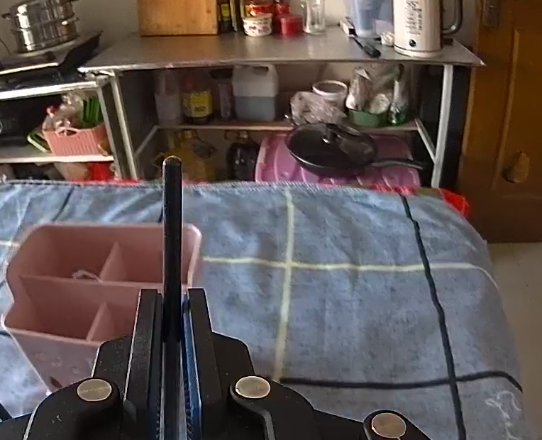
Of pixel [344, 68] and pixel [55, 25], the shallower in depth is pixel [55, 25].
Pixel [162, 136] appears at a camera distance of 1.67m.
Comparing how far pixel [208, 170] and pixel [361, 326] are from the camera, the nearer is pixel [361, 326].
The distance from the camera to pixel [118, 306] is 0.31m.
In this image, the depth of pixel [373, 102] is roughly 1.52m.
